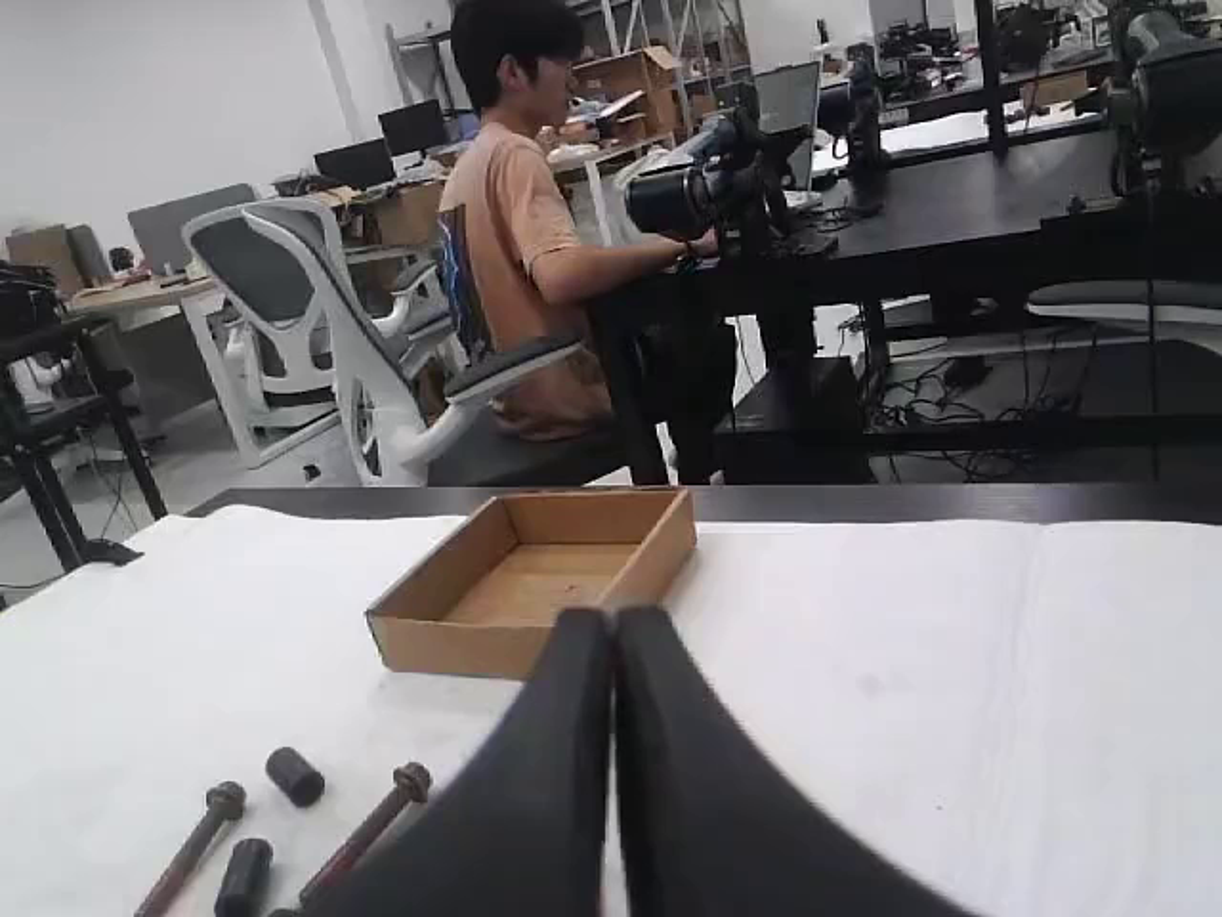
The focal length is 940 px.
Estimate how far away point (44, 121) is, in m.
4.560
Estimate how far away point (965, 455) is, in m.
2.227
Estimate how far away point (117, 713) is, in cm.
59.4
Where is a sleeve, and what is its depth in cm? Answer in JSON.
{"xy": [531, 205], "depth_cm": 157.5}
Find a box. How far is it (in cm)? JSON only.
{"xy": [478, 606], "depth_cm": 60.6}
